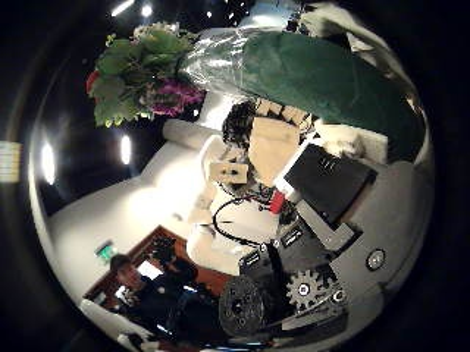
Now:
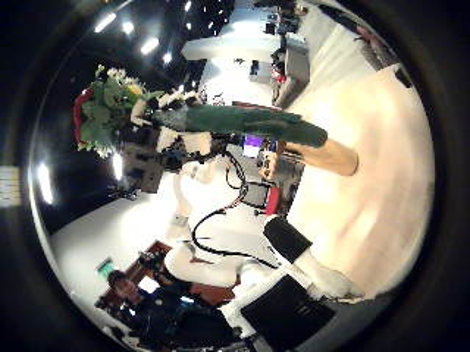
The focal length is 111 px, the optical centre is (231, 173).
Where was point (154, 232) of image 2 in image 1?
[159, 216]
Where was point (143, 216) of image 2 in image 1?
[148, 199]
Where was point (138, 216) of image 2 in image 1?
[143, 198]
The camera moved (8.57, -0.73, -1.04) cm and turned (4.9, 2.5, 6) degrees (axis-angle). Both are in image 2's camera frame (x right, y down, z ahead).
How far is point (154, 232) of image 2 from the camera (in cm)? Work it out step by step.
In image 1: (159, 216)
Lens distortion: too large to triangulate
Depth ~ 155.7 cm
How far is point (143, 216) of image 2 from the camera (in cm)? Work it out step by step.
In image 1: (148, 199)
Lens distortion: too large to triangulate
Depth ~ 179.5 cm
